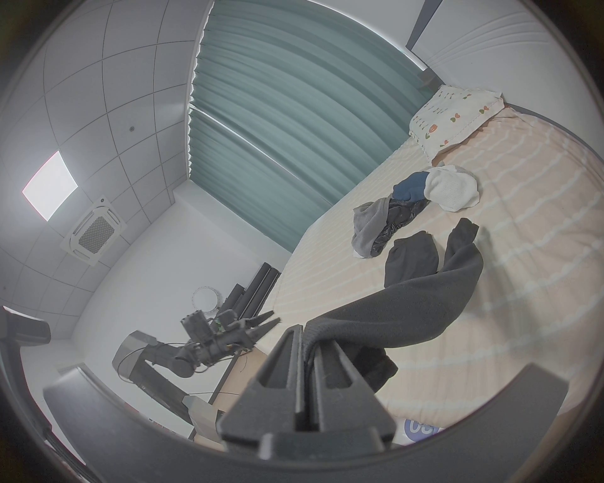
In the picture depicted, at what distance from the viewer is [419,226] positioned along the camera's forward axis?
0.450 metres

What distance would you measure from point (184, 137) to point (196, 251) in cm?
209.9

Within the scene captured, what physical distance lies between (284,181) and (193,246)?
2.256 metres

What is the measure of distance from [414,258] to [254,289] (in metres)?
2.850

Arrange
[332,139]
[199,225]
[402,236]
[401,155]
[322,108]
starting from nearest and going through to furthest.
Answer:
[402,236]
[401,155]
[322,108]
[332,139]
[199,225]

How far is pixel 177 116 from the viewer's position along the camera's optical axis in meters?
1.606

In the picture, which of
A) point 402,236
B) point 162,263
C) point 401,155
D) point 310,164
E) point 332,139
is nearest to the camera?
point 402,236

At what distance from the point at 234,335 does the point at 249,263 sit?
3.076 metres

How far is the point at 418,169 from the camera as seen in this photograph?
0.618 meters

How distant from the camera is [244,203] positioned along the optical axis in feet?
9.254

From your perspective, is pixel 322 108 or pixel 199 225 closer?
pixel 322 108

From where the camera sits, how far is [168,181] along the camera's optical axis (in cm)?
239.0

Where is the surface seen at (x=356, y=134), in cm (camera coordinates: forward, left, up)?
(134.5, -52.8, 103.2)

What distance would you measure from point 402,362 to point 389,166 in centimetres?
111.9

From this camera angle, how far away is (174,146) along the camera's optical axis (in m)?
1.980

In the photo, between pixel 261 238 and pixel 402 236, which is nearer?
pixel 402 236

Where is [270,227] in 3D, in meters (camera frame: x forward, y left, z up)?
(3.060, 0.598, 0.265)

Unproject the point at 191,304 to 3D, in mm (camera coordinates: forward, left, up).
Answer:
(2516, 2010, -1150)

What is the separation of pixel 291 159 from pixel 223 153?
1133mm

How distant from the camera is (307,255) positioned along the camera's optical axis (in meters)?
1.319

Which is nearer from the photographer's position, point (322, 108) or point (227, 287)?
point (322, 108)

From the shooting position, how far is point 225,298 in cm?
283.5

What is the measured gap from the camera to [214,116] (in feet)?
5.541
